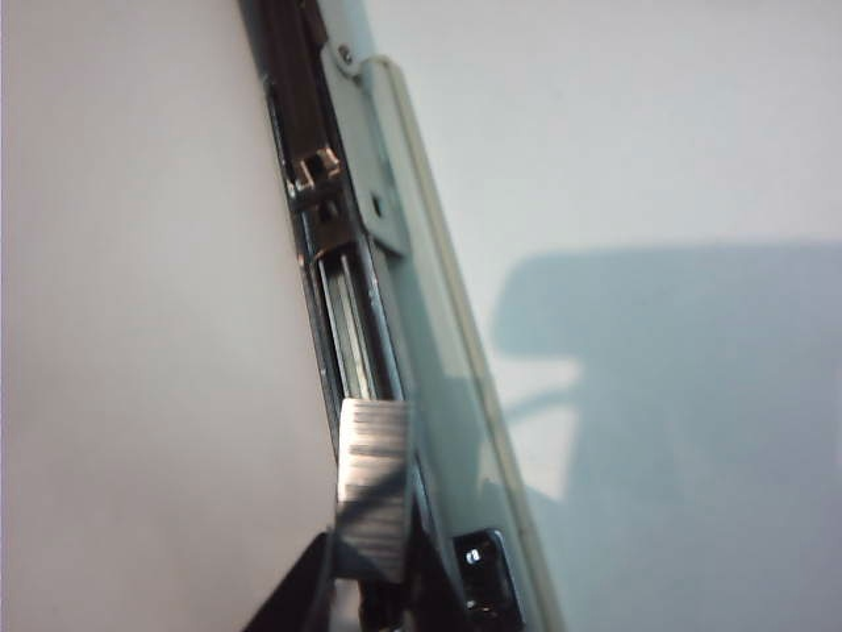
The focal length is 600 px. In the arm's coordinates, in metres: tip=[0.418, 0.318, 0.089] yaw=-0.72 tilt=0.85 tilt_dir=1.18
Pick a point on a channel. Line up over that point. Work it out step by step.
Channel: at (353, 336)
Going straight down, the gripper lands at: (372, 547)
Gap right in the image: about -0.015 m
Gap up in the image: about 0.039 m
Image right, in the arm's axes = (cos(yaw), sin(yaw)) = (cos(-0.72), sin(-0.72)) = (0.752, -0.659)
Image up, in the arm's axes = (-sin(yaw), cos(yaw)) = (0.659, 0.752)
Move = gap right * image right + gap up * image up = -0.015 * (0.752, -0.659) + 0.039 * (0.659, 0.752) = (0.014, 0.039) m
Goal = tip + move = (0.418, 0.318) + (0.014, 0.039) = (0.432, 0.357) m
Distance to move = sqrt(0.014^2 + 0.039^2) = 0.041 m
Lined up already (within 0.02 m)? 0.041 >= 0.02, so no
